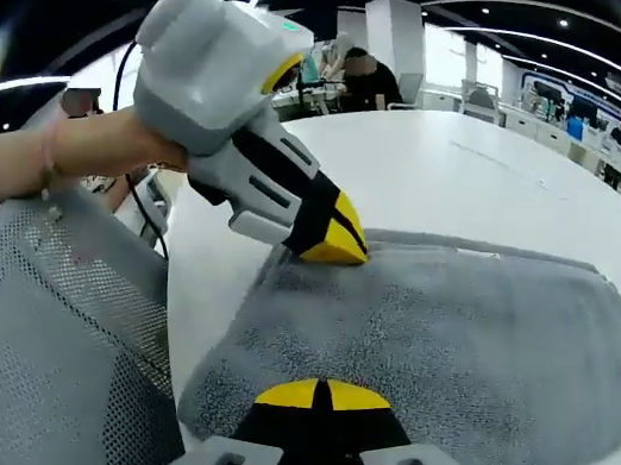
The depth gap between the spot at column 234, row 98 and the farther spot at column 233, row 228 is 0.04 m.
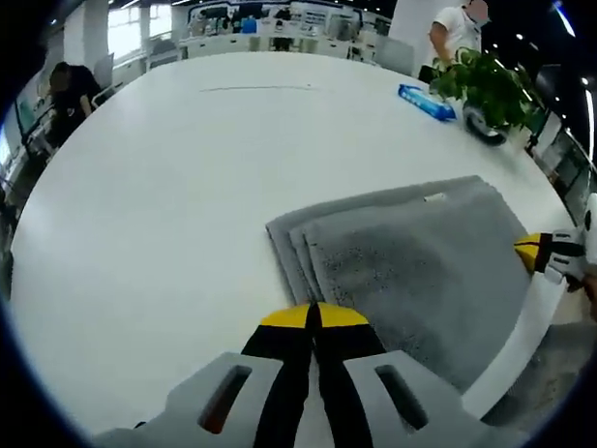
The depth gap between the spot at column 341, row 189 and the farther spot at column 466, row 158 is 0.10 m.
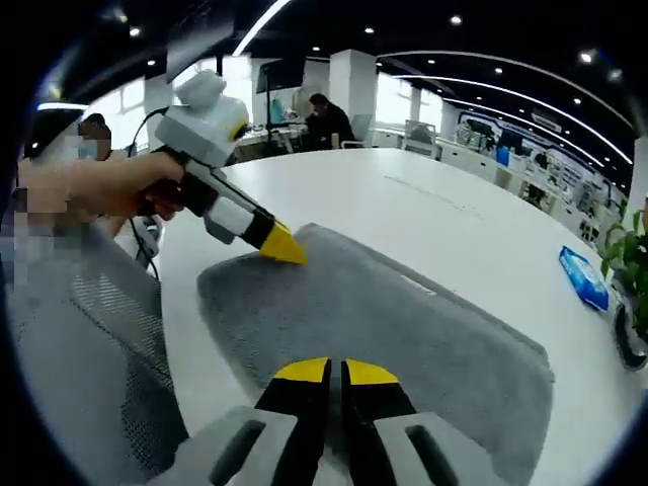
The depth gap between the spot at column 274, row 372 and the farther spot at column 471, row 201 is 0.34 m.
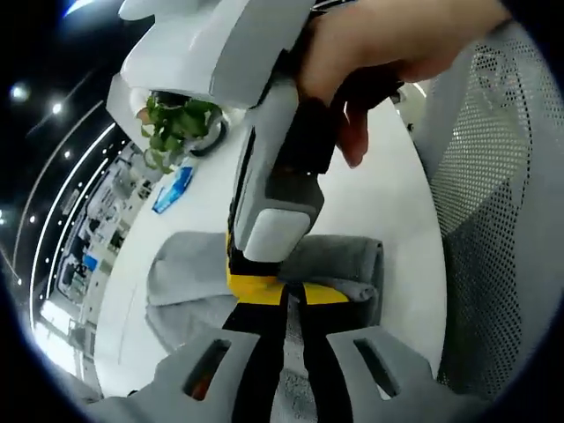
The depth gap between the spot at column 217, row 312 and the farther spot at column 191, row 110 is 0.28 m.
